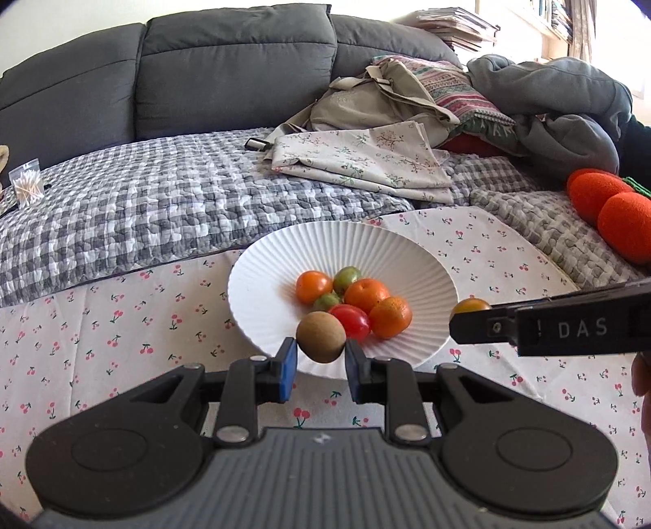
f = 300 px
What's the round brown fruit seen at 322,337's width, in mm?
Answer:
Around 27 mm across.
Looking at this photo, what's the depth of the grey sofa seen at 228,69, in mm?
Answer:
662 mm from the camera.
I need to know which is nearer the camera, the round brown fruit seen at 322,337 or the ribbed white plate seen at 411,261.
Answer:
That would be the round brown fruit.
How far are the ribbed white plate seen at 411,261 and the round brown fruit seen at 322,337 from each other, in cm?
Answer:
Close to 20.7 cm.
